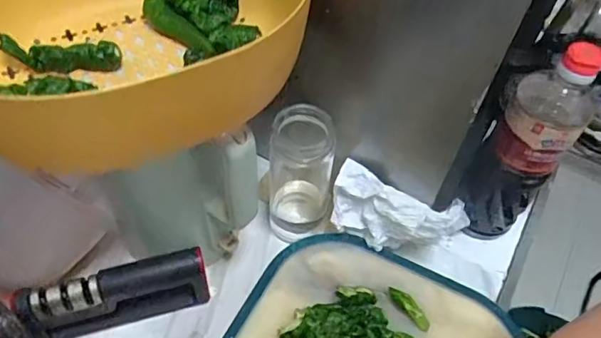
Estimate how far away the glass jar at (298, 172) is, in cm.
57.7
